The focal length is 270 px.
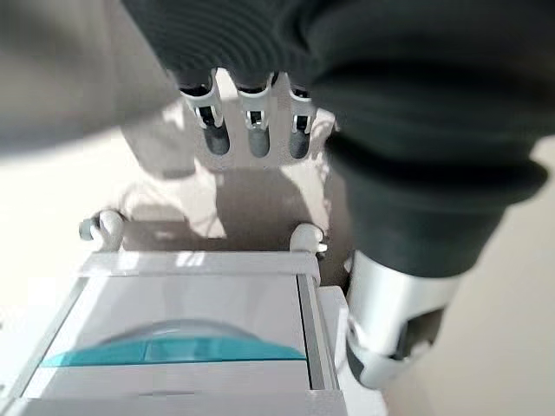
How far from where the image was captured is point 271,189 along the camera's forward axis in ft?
2.364

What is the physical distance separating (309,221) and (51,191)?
0.721 meters

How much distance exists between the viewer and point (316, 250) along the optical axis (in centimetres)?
68.1

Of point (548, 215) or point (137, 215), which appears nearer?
point (548, 215)

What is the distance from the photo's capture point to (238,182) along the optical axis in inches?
28.16

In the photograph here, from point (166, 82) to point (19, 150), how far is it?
44.1 cm

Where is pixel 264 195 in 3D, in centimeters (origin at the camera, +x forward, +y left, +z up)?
(73.0, 2.2, 9.1)

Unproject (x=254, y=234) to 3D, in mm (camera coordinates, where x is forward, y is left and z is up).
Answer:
(794, 55, -17)

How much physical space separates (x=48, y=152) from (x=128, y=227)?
0.856 ft

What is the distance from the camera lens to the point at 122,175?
722mm

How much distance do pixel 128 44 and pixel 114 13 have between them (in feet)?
0.171

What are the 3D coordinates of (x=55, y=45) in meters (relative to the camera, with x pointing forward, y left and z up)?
(0.569, 0.453, 0.382)

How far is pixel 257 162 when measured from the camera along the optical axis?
684 mm

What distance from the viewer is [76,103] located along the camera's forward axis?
633mm

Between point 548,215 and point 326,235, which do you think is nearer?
point 548,215

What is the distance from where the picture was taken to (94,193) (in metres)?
0.754

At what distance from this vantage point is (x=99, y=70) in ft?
1.938

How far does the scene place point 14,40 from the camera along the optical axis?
0.567m

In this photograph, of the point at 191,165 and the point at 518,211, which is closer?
the point at 518,211

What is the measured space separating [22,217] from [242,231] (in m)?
0.650

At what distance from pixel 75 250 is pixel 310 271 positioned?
76.3 centimetres
